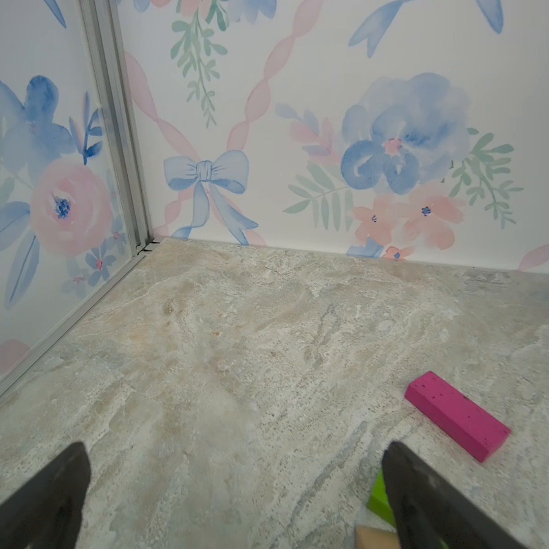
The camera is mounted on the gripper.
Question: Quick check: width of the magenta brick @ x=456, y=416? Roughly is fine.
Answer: about 3 cm

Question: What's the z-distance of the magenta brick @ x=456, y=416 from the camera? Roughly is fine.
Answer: about 22 cm

